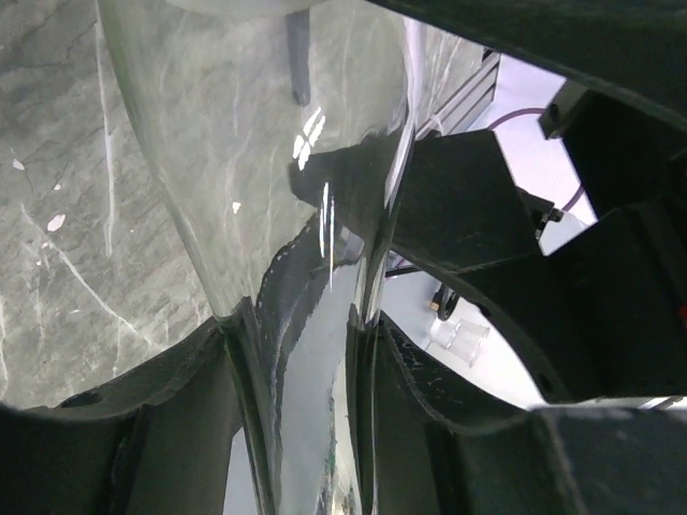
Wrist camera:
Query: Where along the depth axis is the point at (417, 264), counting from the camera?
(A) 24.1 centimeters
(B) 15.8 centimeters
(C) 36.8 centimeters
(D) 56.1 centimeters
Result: (B) 15.8 centimeters
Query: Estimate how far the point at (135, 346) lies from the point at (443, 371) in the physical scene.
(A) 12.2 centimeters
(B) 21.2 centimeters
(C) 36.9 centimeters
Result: (B) 21.2 centimeters
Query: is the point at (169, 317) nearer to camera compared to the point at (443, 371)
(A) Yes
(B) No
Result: (B) No
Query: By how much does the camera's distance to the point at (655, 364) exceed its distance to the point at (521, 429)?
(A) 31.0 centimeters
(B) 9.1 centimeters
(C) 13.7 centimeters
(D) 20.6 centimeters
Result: (B) 9.1 centimeters
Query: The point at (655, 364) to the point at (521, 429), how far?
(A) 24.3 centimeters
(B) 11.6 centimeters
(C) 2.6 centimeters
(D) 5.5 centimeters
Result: (B) 11.6 centimeters
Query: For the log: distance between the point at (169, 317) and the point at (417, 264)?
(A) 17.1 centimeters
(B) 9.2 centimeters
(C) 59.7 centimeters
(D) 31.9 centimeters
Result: (A) 17.1 centimeters
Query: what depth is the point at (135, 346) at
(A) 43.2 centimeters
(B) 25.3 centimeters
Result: (B) 25.3 centimeters
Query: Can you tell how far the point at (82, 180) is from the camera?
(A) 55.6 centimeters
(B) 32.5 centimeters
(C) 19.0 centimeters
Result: (C) 19.0 centimeters
